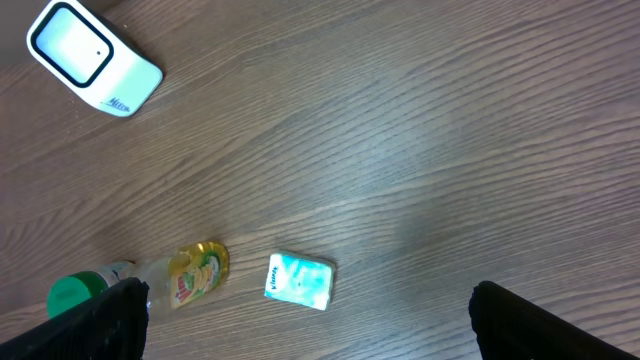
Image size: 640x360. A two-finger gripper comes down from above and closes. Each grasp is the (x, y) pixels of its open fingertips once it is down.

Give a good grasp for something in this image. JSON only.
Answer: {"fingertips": [[287, 308], [307, 240]]}

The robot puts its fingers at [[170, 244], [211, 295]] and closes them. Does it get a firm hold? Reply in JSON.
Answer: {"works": false, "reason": "slips"}

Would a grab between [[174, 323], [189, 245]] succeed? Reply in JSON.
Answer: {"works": true}

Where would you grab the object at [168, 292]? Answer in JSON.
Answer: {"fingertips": [[160, 250], [199, 301]]}

